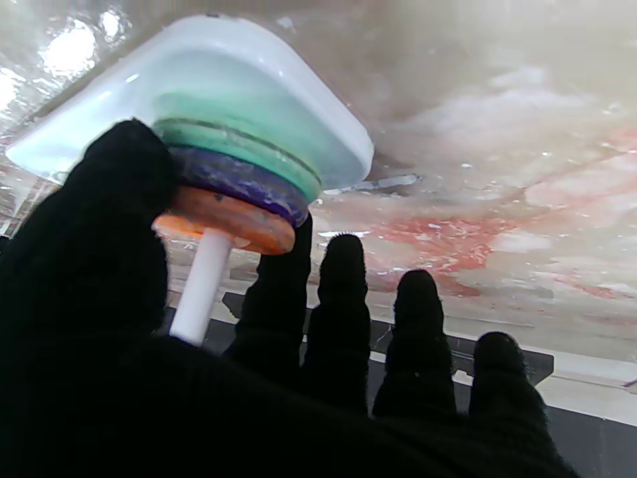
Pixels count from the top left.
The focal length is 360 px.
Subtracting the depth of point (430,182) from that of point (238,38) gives -5.6 cm.
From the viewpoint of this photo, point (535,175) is 12.2 cm away.
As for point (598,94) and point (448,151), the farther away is point (448,151).
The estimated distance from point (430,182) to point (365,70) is 6.2 cm.
